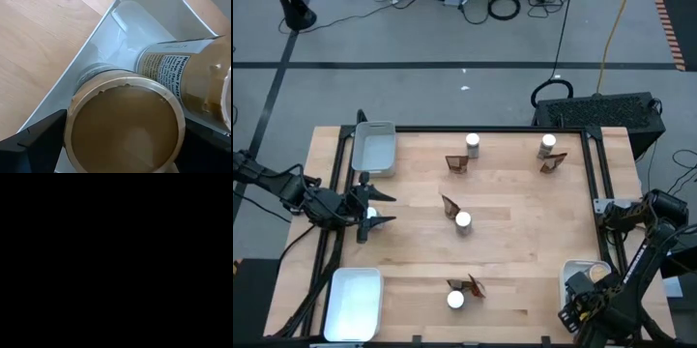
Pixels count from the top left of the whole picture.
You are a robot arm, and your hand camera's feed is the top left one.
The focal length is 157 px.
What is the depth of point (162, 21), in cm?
18.1
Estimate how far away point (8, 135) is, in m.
0.19
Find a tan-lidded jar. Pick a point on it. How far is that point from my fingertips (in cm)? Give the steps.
Where the fingertips would meet: pixel (114, 114), depth ≈ 10.9 cm
Tan-lidded jar: pixel (125, 128), depth ≈ 7.7 cm
Ahead = object depth − fingertip depth = 7.7 − 10.9 = -3.2 cm
Right of the fingertips ≈ 0.2 cm
Down from the fingertips ≈ 0.1 cm
Distance = √(ahead² + right² + down²) = √((-3.2)² + 0.2² + 0.1²) = 3.2 cm
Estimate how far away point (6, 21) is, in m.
0.16
